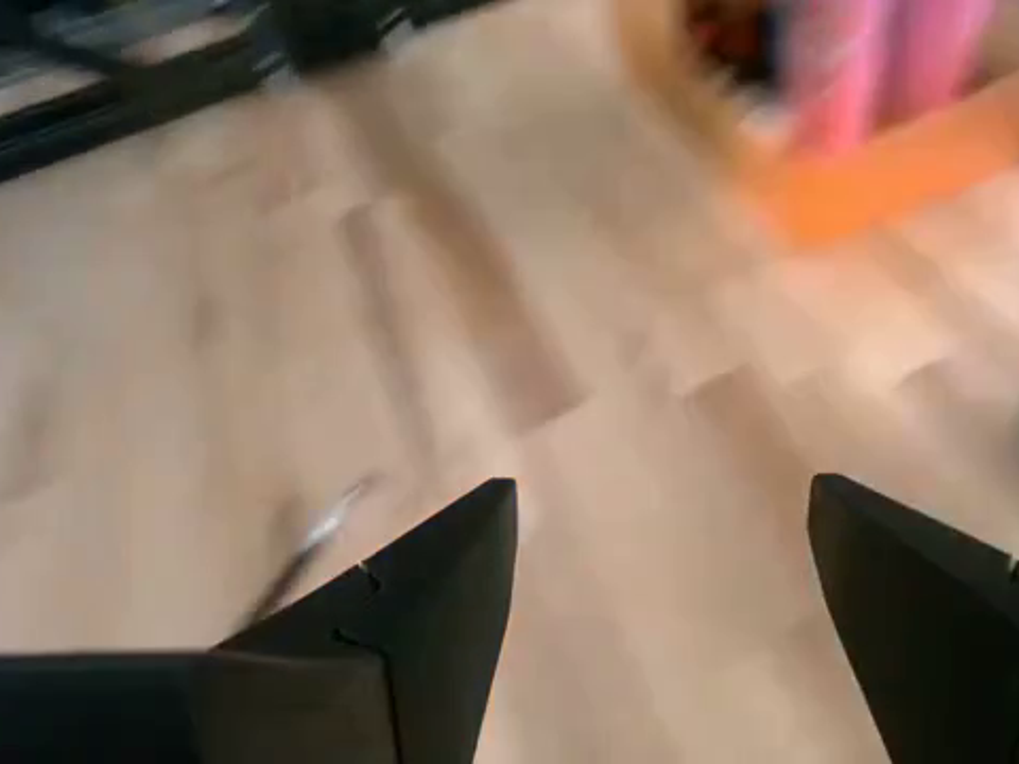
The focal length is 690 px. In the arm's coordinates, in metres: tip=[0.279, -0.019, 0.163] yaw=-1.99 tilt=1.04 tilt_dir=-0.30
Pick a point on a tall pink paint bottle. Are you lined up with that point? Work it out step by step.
Tall pink paint bottle: at (848, 77)
Going straight down, the gripper lands at: (740, 737)
Gap right in the picture ≈ 0.097 m
Gap up in the picture ≈ 0.309 m
Picture right, in the arm's axes = (cos(yaw), sin(yaw)) = (cos(-1.99), sin(-1.99)) = (-0.407, -0.913)
Picture up, in the arm's axes = (-sin(yaw), cos(yaw)) = (0.913, -0.407)
Move = gap right × picture right + gap up × picture up = 0.097 × (-0.407, -0.913) + 0.309 × (0.913, -0.407) = (0.243, -0.214) m
Goal = tip + move = (0.279, -0.019) + (0.243, -0.214) = (0.522, -0.233) m
Length of the move = √(0.243² + (-0.214)²) = 0.324 m
Lined up (within 0.02 m)? 0.324 ≥ 0.02, so no
